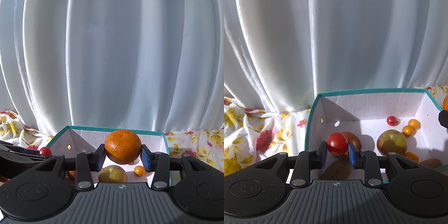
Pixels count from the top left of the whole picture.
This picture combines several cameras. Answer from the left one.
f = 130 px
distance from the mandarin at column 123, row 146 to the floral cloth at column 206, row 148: 424 mm
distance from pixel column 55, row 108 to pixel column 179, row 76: 431 mm
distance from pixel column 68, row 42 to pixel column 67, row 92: 167 mm
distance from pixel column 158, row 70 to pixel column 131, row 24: 157 mm
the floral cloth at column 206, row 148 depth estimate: 361 mm
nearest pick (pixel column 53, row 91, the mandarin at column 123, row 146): The mandarin at column 123, row 146
